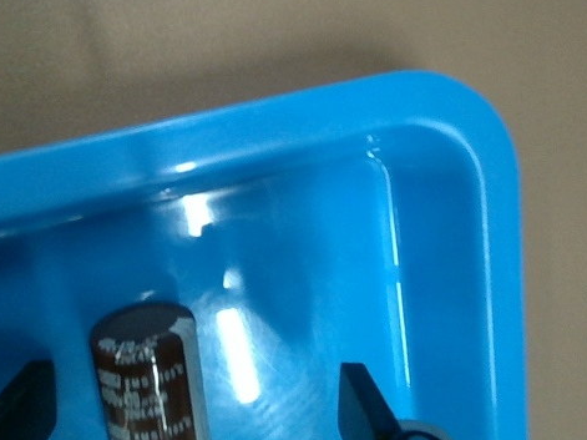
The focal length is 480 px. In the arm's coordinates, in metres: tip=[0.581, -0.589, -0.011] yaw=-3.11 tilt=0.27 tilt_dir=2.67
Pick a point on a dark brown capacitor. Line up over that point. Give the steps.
Dark brown capacitor: pixel (148, 408)
Where the gripper would land: (196, 391)
Error right in the image ~ -0.018 m
Error up in the image ~ 0.021 m, ignoring height (the point only appears below the landing spot because of the viewpoint)
Image right, in the arm's axes = (cos(yaw), sin(yaw)) = (cos(-3.11), sin(-3.11)) = (-1.000, -0.032)
Image up, in the arm's axes = (-sin(yaw), cos(yaw)) = (0.032, -1.000)
Move = error right * image right + error up * image up = -0.018 * (-1.000, -0.032) + 0.021 * (0.032, -1.000) = (0.019, -0.020) m
New position = tip + move = (0.581, -0.589) + (0.019, -0.020) = (0.600, -0.609) m
Distance to move = sqrt(0.019**2 + (-0.020)**2) = 0.028 m
Lined up to begin with (within 0.02 m)? 0.028 >= 0.02, so no
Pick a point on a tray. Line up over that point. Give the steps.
Tray: pixel (323, 110)
Where the gripper would land: (196, 391)
Error right in the image ~ 0.028 m
Error up in the image ~ 0.093 m
Image right, in the arm's axes = (cos(yaw), sin(yaw)) = (cos(-3.11), sin(-3.11)) = (-1.000, -0.032)
Image up, in the arm's axes = (-sin(yaw), cos(yaw)) = (0.032, -1.000)
Move = error right * image right + error up * image up = 0.028 * (-1.000, -0.032) + 0.093 * (0.032, -1.000) = (-0.025, -0.094) m
New position = tip + move = (0.581, -0.589) + (-0.025, -0.094) = (0.556, -0.683) m
Distance to move = sqrt((-0.025)**2 + (-0.094)**2) = 0.097 m
Lined up to begin with (within 0.02 m)? 0.097 >= 0.02, so no
